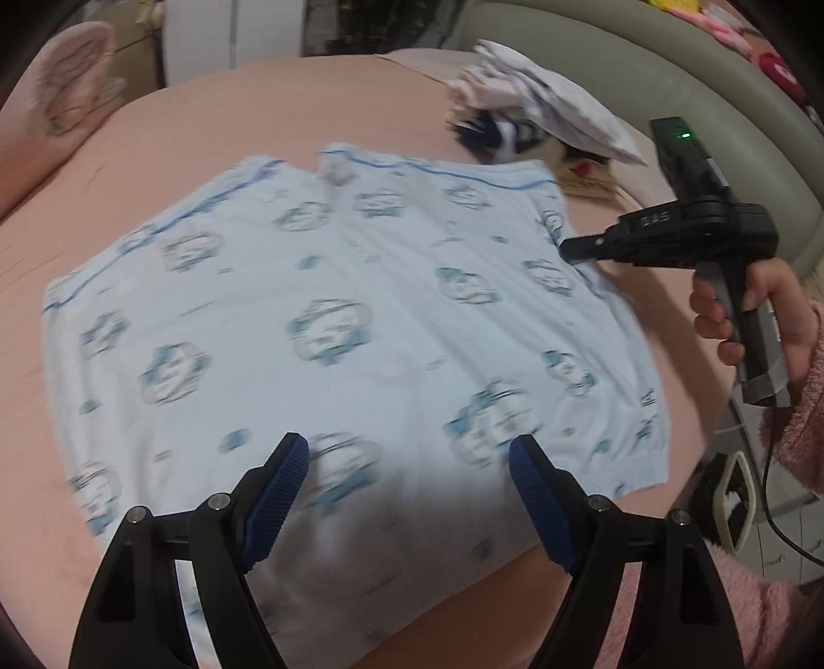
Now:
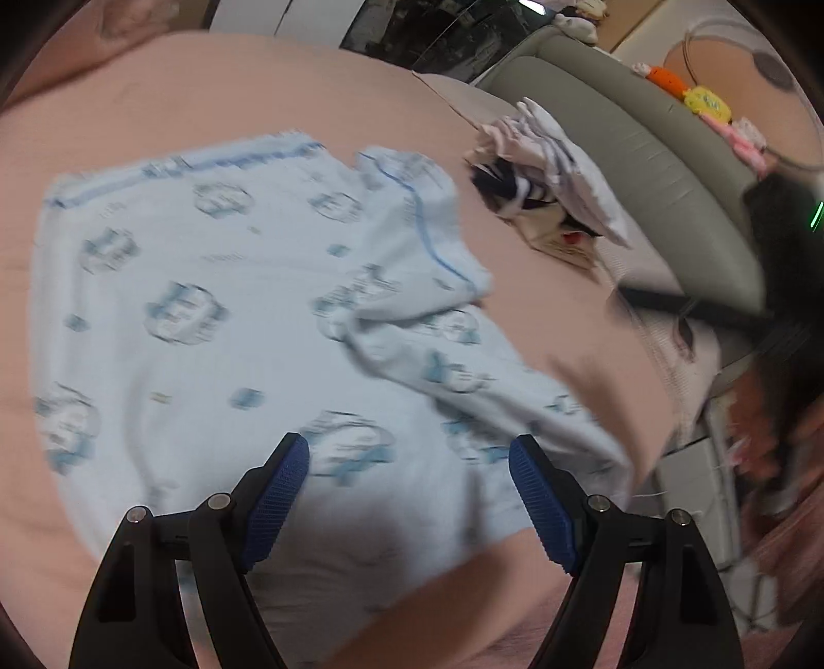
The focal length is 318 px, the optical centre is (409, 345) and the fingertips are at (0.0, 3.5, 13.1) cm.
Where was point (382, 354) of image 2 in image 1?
[365, 362]
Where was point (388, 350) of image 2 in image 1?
[371, 356]
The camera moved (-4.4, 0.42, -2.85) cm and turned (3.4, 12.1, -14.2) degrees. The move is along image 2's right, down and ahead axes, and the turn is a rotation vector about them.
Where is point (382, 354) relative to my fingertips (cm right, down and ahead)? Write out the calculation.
Match in image 1: (365, 362)
Lens distortion: small
Without the rotation = (365, 362) rotated by (-3.4, -12.1, 14.2) degrees = (288, 362)
Parallax in x = 288 − 382 = -94 px
Pixels from centre = 288 − 409 = -121 px
Depth = (focal length × move right − pixels from centre × move ahead) / parallax = (318 × (-4.4) − (-121) × (-2.85)) / (-94) = (-1399.2 − 344.85) / (-94) = -1744.05 / (-94) = 18.6 cm
Right of the camera = (x − centre x) × depth / focal length = (382 − 409) × 18.6 / 318 = -1.6 cm
Down from the camera = (y − centre y) × depth / focal length = (354 − 345) × 18.6 / 318 = 0.5 cm
Offset = (right, down, depth) − fingertips = (-1.6, 0.5, 18.6) − (0.0, 3.5, 13.1) = (-1.6, -3.0, 5.5) cm
Is that point where the fingertips would close? no
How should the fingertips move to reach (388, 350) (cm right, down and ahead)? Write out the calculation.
Match in image 1: (371, 356)
Lens distortion: small
Without the rotation = (371, 356) rotated by (-3.4, -12.1, 14.2) degrees = (296, 357)
Parallax in x = 296 − 388 = -92 px
Pixels from centre = 296 − 409 = -113 px
Depth = (focal length × move right − pixels from centre × move ahead) / parallax = (318 × (-4.4) − (-113) × (-2.85)) / (-92) = (-1399.2 − 322.05) / (-92) = -1721.25 / (-92) = 18.7 cm
Right of the camera = (x − centre x) × depth / focal length = (388 − 409) × 18.7 / 318 = -1.2 cm
Down from the camera = (y − centre y) × depth / focal length = (350 − 345) × 18.7 / 318 = 0.3 cm
Offset = (right, down, depth) − fingertips = (-1.2, 0.3, 18.7) − (0.0, 3.5, 13.1) = (-1.2, -3.2, 5.6) cm
Is that point where the fingertips would close? no
